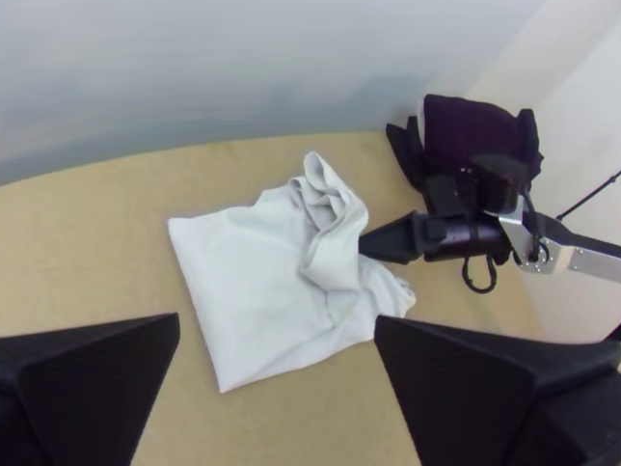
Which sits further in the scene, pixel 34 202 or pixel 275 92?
pixel 275 92

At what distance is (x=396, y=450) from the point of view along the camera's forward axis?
14.91 inches

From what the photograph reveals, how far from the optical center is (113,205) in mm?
369

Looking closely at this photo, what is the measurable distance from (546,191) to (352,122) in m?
1.41

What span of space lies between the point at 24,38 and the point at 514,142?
2.906ft

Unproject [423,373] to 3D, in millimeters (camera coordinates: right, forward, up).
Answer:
(30, 78, -36)

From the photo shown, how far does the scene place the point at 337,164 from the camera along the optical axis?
0.60 metres

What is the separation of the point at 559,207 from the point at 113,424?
1574 millimetres

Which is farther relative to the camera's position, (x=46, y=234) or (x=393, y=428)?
(x=393, y=428)

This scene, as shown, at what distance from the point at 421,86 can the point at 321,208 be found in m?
0.63

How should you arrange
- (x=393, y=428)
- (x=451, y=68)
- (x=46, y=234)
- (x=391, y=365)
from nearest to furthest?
(x=391, y=365), (x=46, y=234), (x=393, y=428), (x=451, y=68)

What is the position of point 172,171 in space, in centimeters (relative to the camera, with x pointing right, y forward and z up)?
(-19.3, 43.4, 8.8)

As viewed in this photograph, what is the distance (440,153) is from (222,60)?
0.43 m

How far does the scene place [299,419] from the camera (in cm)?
34.8

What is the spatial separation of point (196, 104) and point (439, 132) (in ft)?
1.52

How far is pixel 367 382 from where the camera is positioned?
0.41 meters

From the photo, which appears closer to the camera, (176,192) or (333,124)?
(176,192)

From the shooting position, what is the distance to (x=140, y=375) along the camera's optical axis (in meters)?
0.07

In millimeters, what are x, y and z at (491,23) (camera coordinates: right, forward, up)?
(515, 682, 570)

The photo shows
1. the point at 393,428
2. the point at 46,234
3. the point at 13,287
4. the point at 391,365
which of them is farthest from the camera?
the point at 393,428

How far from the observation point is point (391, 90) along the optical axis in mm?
799

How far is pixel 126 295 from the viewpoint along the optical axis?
32.8 centimetres

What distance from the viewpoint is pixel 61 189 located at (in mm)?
342
